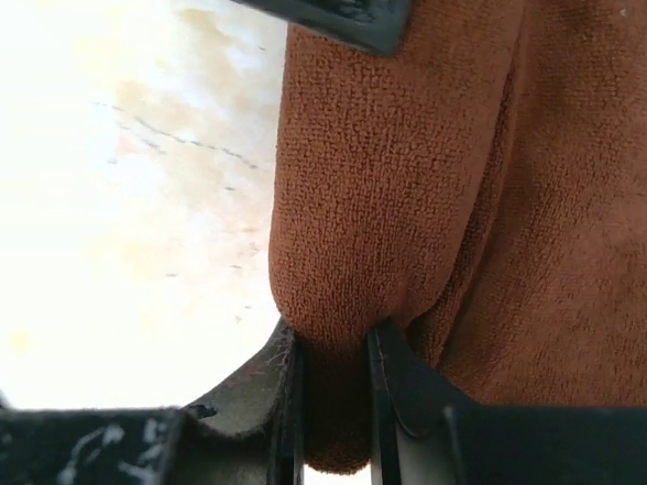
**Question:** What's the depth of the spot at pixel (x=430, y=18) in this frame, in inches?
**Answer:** about 4.1 in

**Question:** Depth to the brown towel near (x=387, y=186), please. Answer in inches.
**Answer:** about 4.3 in

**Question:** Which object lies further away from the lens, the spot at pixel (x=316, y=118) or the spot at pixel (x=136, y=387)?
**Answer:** the spot at pixel (x=136, y=387)

